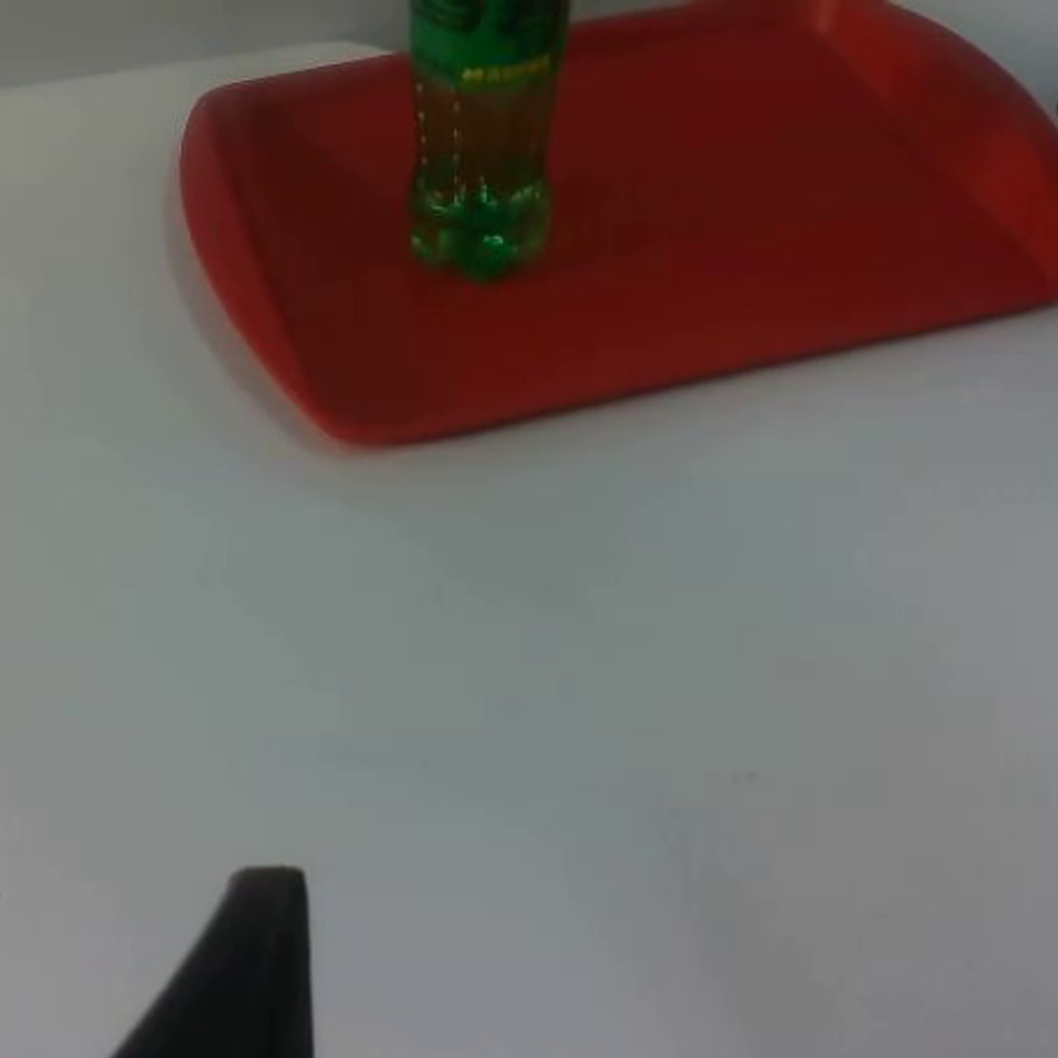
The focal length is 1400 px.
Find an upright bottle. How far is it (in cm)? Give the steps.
Location: (478, 138)
Opposite edges: (416, 139), (549, 139)
Size in pixels = 549 - 416 = 133 px
Real size ≈ 5.4 cm
Distance from the camera = focal length * real size / size in pixels = 1400 * 5.4 / 133 = 56.8 cm
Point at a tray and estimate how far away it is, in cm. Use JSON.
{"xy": [703, 301], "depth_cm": 60.4}
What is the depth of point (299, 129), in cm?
68.9
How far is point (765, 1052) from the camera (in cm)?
40.0
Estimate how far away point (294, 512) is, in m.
0.54
